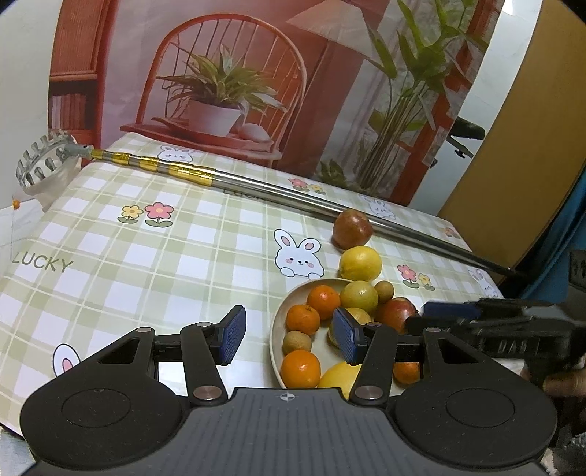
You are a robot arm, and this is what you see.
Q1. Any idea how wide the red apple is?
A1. 2.3 inches.

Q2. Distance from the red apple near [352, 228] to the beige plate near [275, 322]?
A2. 8.1 inches.

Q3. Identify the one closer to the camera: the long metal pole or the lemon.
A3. The lemon.

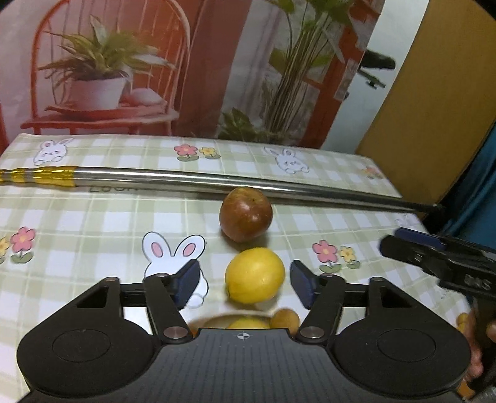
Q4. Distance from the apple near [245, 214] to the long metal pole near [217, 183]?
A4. 3.2 inches.

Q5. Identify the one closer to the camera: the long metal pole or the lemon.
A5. The lemon.

